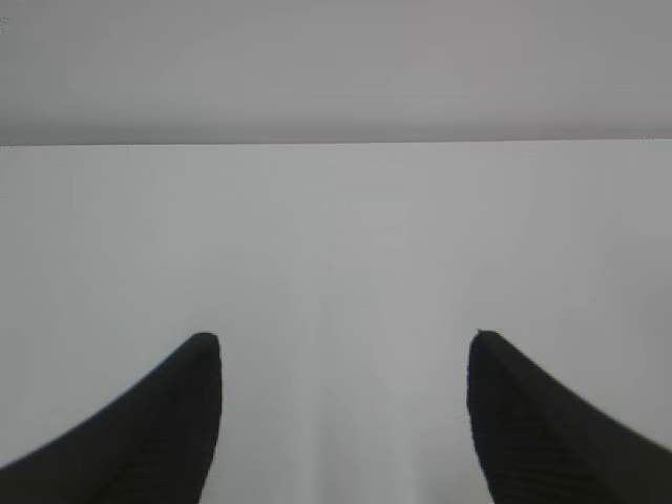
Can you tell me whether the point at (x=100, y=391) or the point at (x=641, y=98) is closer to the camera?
point at (x=100, y=391)
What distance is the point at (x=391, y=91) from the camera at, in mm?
497
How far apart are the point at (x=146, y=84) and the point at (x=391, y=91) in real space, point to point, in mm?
232
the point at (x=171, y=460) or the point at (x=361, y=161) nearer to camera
point at (x=171, y=460)
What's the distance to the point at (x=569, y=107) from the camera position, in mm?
515
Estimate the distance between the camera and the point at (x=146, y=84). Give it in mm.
490
